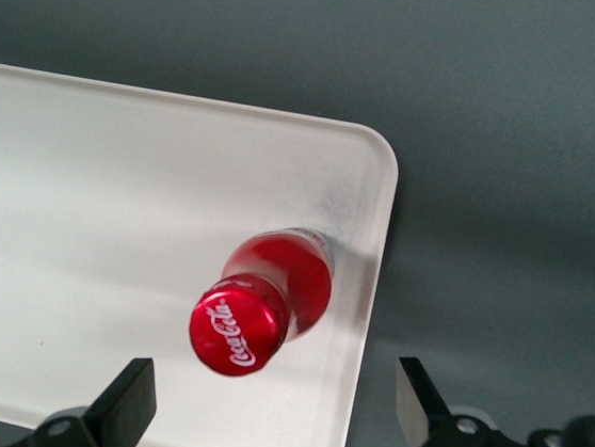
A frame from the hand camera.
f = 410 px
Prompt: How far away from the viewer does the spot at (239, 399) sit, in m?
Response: 0.303

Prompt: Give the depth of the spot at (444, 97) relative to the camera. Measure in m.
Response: 0.292

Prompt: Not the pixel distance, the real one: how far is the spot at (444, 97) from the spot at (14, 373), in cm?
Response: 38.8

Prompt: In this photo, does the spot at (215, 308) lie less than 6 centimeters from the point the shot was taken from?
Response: nope

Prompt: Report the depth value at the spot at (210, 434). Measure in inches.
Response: 12.0

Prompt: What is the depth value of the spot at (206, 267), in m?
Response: 0.306

